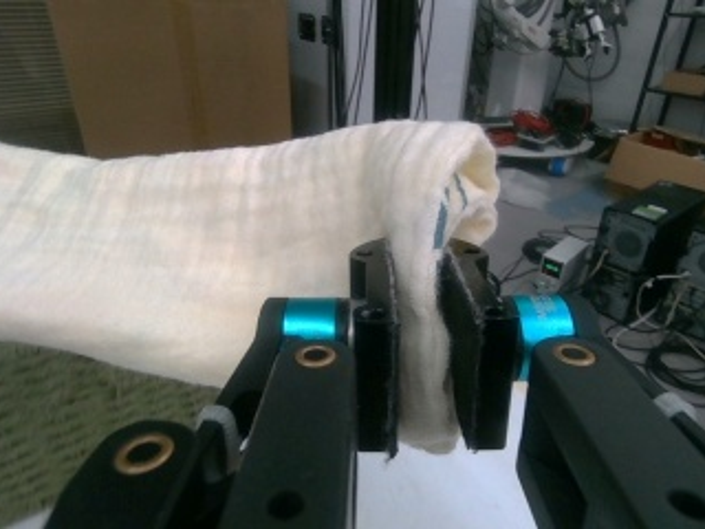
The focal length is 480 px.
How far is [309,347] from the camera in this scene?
0.228 ft

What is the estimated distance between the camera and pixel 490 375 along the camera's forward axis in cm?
7.6

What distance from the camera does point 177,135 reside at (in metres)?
1.71

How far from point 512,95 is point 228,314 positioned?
3021mm

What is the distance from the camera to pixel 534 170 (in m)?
2.77

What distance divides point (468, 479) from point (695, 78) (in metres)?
2.96

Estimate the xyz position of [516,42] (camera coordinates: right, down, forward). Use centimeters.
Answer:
(88.7, -119.6, 254.7)

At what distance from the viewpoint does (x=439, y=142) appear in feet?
0.36

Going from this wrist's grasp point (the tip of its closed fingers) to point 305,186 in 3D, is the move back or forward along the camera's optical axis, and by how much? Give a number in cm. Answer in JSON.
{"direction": "forward", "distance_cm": 3.1}

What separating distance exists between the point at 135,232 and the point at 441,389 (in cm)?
12.2

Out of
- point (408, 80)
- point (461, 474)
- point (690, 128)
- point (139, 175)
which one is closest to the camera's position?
point (139, 175)

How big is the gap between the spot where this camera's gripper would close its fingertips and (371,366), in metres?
0.04

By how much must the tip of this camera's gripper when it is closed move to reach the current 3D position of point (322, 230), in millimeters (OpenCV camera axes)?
(-20, -16, 28)

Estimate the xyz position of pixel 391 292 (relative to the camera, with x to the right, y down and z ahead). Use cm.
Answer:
(0.7, 0.5, 8.4)

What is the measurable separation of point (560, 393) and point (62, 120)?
3063 millimetres

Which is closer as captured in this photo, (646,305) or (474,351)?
(474,351)

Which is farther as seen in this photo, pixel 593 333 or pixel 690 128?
pixel 690 128

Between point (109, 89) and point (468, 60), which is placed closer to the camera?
point (109, 89)

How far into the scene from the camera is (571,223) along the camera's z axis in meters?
2.18

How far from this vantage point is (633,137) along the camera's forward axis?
242.6 centimetres

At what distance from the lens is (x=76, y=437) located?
0.978 ft

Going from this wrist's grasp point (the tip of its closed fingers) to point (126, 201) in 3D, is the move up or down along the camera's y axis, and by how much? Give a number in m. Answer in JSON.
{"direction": "up", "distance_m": 0.028}

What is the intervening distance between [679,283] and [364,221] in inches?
64.59

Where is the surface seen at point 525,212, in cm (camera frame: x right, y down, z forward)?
(83.8, -25.1, 229.2)

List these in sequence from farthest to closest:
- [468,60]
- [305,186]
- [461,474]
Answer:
[468,60] > [461,474] > [305,186]

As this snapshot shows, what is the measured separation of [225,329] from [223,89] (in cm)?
173.0

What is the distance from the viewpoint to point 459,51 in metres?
2.23
